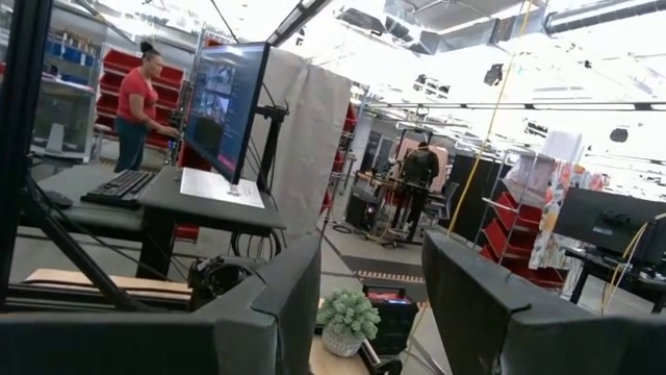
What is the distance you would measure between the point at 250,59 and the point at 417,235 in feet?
14.636

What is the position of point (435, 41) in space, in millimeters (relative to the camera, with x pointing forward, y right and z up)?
(4051, 1175, 1785)

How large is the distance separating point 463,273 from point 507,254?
4.065 meters

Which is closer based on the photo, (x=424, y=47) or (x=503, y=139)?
(x=424, y=47)

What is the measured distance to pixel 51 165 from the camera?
9.565 ft

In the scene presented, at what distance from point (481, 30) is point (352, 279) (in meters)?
2.975

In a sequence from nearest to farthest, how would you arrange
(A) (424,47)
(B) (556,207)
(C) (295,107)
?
(C) (295,107) < (B) (556,207) < (A) (424,47)

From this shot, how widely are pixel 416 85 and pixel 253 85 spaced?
4502mm

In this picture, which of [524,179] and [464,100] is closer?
[524,179]

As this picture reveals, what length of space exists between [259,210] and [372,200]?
3.928 m

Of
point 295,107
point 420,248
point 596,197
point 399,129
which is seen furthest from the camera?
point 399,129

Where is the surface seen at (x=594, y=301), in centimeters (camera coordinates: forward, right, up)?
(350.7, 269.9, -118.5)

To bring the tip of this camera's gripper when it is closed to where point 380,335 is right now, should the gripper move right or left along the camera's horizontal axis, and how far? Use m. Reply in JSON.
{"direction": "right", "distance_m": 0.258}

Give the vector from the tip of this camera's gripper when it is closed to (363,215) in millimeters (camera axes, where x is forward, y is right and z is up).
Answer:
(4855, 364, -366)

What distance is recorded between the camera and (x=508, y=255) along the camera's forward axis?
3653mm

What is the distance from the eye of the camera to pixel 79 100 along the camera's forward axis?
3083 millimetres

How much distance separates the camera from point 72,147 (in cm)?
291.7

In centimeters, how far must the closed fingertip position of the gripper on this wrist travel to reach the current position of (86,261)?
71.6

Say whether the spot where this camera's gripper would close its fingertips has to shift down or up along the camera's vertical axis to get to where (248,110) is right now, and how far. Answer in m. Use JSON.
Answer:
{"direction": "up", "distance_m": 0.246}

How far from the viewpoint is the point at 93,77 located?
4.543 meters

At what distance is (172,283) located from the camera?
0.825m

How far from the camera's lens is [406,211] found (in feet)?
16.244

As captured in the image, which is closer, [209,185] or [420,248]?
[209,185]

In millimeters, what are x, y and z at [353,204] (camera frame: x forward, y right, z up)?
(5164, 230, -240)

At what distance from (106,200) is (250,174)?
0.614 metres

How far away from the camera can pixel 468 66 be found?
463.7cm

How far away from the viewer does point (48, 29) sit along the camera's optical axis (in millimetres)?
538
